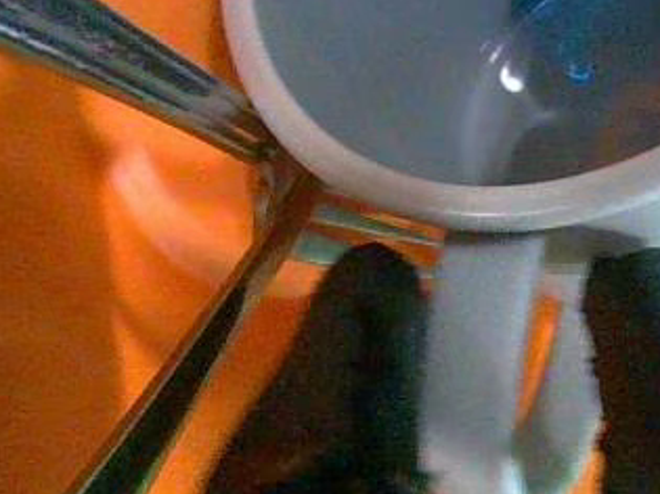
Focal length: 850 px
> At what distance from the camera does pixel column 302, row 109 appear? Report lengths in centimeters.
9.7 cm
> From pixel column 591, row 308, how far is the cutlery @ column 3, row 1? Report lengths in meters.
0.064 m
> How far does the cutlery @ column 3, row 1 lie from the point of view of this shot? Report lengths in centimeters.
7.8 cm
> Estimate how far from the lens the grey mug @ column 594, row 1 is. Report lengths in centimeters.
14.4 cm
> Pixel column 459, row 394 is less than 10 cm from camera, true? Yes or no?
yes
